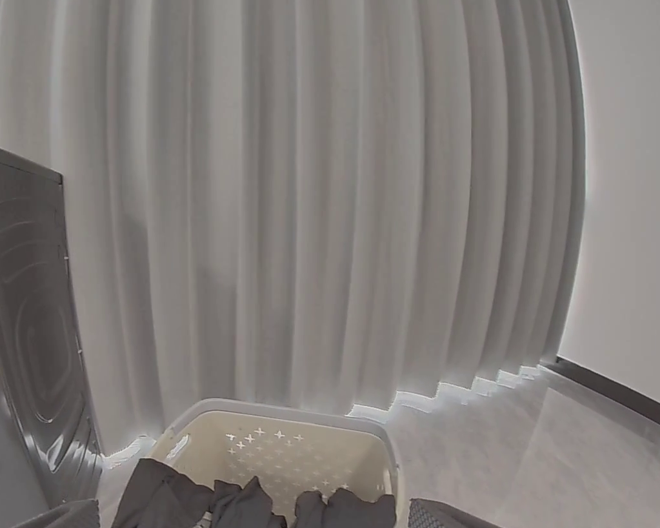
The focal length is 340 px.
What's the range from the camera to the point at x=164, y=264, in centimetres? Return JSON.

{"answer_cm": 82.0}

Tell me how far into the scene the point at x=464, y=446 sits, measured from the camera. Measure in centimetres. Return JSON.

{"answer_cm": 104.0}

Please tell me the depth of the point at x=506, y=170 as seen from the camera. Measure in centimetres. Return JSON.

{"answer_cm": 133.4}

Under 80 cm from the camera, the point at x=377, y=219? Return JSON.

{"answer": false}

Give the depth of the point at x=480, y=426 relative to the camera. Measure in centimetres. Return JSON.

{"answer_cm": 117.8}

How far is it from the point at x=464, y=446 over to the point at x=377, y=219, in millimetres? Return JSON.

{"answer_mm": 819}

